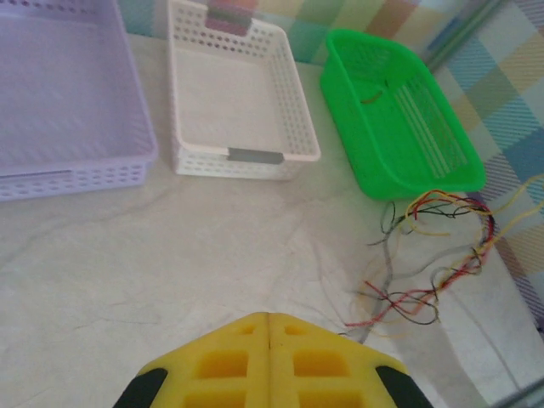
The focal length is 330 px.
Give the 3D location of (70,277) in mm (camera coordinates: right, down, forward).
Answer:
(-216, 80, 365)

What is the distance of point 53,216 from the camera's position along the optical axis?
0.39 meters

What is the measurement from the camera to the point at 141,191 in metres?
0.44

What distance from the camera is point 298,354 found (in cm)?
7.0

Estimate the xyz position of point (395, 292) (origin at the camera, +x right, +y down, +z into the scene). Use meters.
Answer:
(0.207, 0.141, 0.535)

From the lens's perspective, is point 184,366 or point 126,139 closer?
point 184,366

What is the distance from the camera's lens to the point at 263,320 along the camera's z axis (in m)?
0.08

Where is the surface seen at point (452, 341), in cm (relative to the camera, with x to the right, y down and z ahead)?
(30.0, 22.1, 53.5)

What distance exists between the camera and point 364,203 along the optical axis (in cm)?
60.0

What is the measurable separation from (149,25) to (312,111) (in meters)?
0.33

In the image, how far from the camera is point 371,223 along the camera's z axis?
0.58 meters

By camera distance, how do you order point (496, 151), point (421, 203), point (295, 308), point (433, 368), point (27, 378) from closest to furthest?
point (27, 378) → point (295, 308) → point (433, 368) → point (421, 203) → point (496, 151)

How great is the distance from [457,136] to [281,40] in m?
0.40

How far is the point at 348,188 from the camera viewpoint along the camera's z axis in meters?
0.60

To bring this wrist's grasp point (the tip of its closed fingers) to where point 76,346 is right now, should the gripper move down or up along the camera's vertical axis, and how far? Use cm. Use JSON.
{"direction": "down", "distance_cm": 11.0}

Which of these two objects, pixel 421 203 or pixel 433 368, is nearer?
pixel 433 368

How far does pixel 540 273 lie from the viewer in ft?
2.27

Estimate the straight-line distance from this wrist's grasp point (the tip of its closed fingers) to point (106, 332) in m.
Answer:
0.33

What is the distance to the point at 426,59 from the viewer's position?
0.86 metres

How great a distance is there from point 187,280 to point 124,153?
195 millimetres

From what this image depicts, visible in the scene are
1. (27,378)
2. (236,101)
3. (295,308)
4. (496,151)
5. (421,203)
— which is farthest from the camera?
(496,151)

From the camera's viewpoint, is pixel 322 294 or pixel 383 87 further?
pixel 383 87

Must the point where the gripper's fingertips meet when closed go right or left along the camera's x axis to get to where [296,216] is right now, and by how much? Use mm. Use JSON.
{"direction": "right", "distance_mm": 45}

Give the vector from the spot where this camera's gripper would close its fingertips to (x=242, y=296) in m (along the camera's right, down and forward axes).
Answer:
(-0.033, 0.083, 0.340)

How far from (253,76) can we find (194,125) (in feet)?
0.60

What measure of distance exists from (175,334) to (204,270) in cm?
8.4

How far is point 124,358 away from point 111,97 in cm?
35.8
